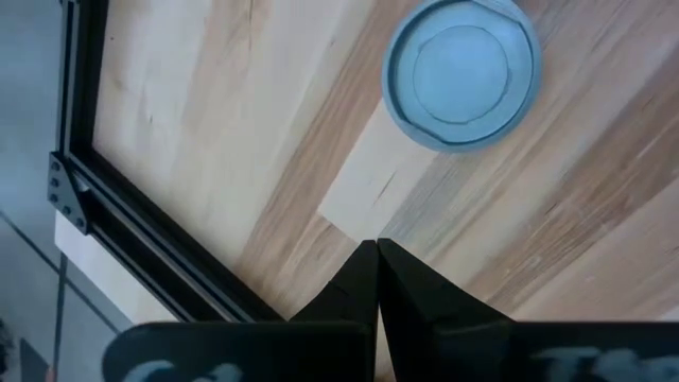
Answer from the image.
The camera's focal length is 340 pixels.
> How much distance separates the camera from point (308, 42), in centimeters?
20.2 cm.
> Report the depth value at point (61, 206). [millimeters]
342 mm.
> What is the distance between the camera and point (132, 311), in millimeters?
386 mm.
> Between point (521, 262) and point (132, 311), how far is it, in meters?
0.402 m.
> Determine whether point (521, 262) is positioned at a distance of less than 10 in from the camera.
Yes.
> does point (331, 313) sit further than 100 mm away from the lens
No.
